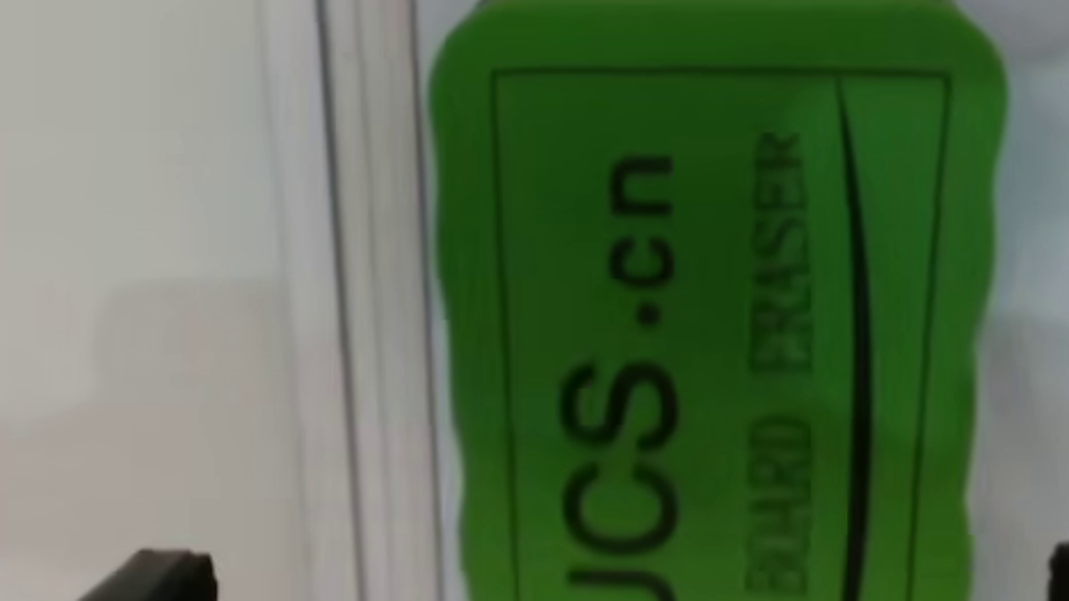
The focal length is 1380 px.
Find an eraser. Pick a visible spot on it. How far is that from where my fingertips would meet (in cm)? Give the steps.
Where the fingertips would meet: at (642, 589), depth ≈ 12.4 cm
Eraser: at (720, 378), depth ≈ 15.8 cm
Forward = object depth − fingertip depth = 15.8 − 12.4 = 3.4 cm
Right of the fingertips ≈ 1.0 cm
Down from the fingertips ≈ -1.6 cm
Straight-line distance = √(forward² + right² + down²) = √(3.4² + 1.0² + (-1.6)²) = 3.9 cm
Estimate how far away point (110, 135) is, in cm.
18.2
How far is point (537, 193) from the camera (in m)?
0.153
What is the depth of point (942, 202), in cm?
14.9
